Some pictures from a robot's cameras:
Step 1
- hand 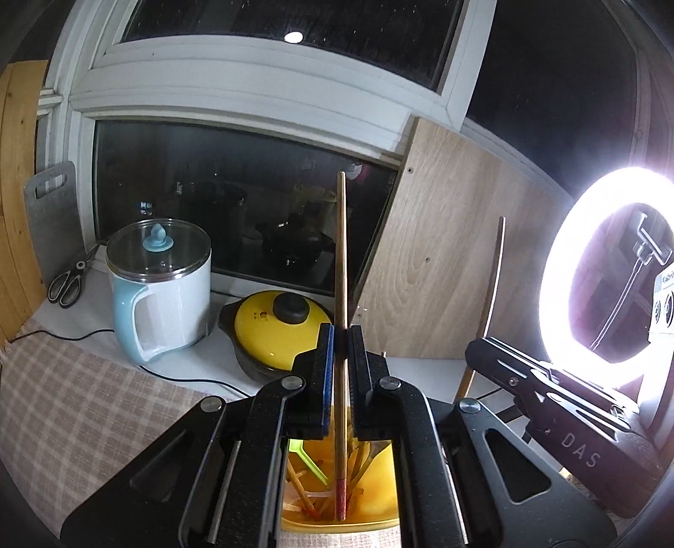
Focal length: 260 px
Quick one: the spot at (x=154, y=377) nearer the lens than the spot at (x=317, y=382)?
no

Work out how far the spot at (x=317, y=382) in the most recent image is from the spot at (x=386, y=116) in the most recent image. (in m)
0.360 m

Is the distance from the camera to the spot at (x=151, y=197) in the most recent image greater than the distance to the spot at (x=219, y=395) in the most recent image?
yes

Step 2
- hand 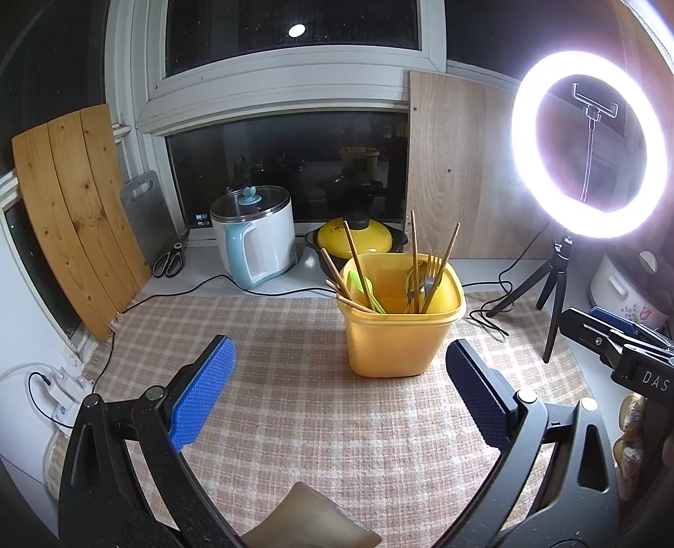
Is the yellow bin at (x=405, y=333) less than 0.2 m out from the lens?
no

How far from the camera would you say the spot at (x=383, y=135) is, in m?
0.535 m

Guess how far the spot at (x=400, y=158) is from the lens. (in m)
0.567 m

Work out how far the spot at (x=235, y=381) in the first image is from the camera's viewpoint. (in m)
0.327 m

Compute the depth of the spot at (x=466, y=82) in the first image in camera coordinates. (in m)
0.303 m

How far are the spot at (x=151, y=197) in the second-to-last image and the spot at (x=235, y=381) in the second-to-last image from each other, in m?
0.376 m

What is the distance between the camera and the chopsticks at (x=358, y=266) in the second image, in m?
0.316 m

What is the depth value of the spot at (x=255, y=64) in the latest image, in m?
0.385 m

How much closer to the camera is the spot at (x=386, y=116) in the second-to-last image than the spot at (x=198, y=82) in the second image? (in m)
0.071 m

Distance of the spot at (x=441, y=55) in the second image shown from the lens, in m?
0.370 m

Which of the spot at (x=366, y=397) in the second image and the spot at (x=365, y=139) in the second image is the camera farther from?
the spot at (x=365, y=139) in the second image

